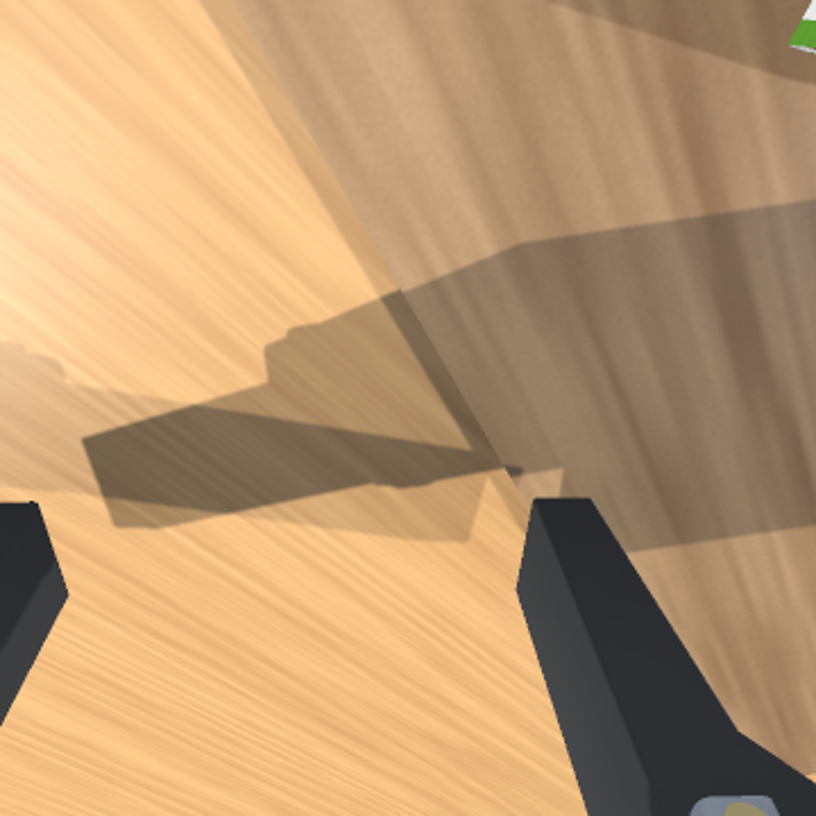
### In the wrist camera, up or down from the end effector centerline, how far is the spot at (35, 801)? Round it. Tell me briefly.
Moving 12 cm down aligns it.

### How far should I advance the hand so its fingertips are level with the spot at (35, 801)? Round it. Tell me briefly.
2 cm along the approach axis.

### How far laterally do the gripper fingers have to travel to be aligned with the spot at (35, 801)? Round it. Tell me briefly.
Just about 8 cm to the left.

